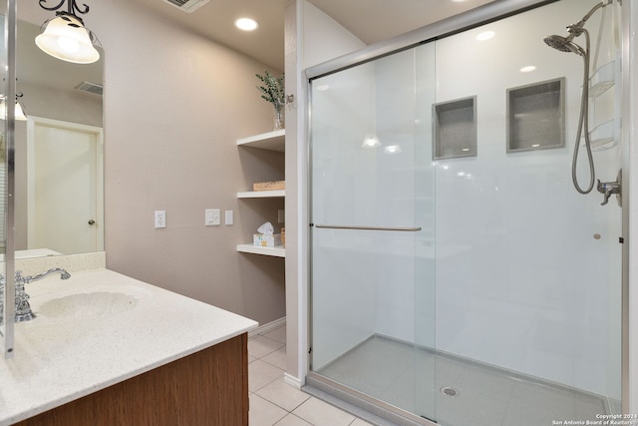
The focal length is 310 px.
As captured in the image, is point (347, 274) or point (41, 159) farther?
point (347, 274)

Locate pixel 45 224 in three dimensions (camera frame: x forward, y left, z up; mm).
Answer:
(1589, 1425, -62)

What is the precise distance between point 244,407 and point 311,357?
1082 millimetres

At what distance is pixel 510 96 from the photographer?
74.0 inches

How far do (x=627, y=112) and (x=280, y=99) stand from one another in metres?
1.93

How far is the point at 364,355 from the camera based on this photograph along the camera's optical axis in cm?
216

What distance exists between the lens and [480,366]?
82.1 inches

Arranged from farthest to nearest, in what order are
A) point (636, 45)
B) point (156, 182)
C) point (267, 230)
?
point (267, 230) → point (156, 182) → point (636, 45)

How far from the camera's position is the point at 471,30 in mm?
1473

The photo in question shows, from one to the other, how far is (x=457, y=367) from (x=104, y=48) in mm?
2965

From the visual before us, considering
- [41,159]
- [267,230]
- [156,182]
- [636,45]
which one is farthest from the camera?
[267,230]

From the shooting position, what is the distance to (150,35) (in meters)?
1.98

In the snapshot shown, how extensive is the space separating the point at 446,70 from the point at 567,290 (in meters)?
1.53

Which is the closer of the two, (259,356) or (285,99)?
(285,99)

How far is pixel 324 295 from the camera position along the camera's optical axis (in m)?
2.06

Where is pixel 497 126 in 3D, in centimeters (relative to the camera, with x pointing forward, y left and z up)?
(192, -112, 54)

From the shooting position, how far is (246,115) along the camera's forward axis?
2.61 metres

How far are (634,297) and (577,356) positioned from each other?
40.0 inches

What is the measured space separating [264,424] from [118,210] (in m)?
1.48

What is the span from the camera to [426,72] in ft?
5.67

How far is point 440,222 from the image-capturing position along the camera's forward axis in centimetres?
206

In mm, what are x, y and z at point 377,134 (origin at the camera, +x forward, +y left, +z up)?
(2100, -401, 542)

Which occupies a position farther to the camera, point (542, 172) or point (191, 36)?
point (191, 36)
